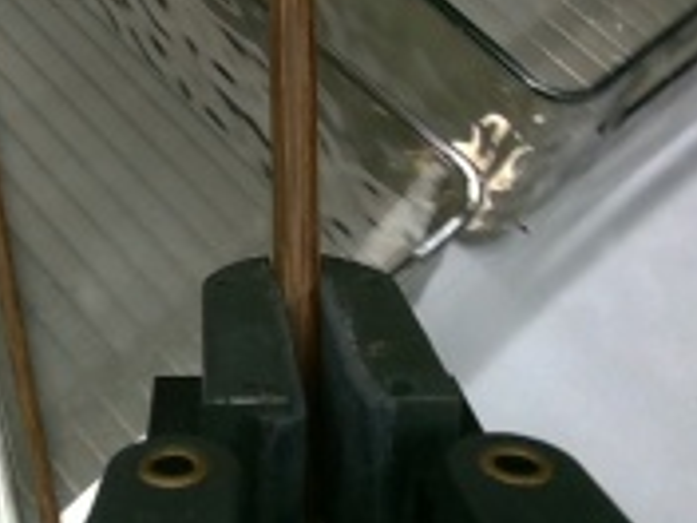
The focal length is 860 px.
measured depth of pixel (520, 93) - 19.7 centimetres
measured depth of pixel (89, 69) - 27.1 centimetres
measured depth of pixel (81, 227) - 24.7 centimetres
